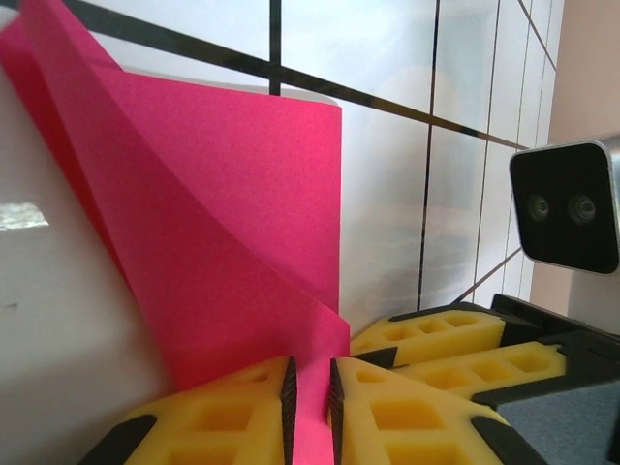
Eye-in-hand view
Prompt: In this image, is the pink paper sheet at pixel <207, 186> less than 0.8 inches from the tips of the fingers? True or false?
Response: false

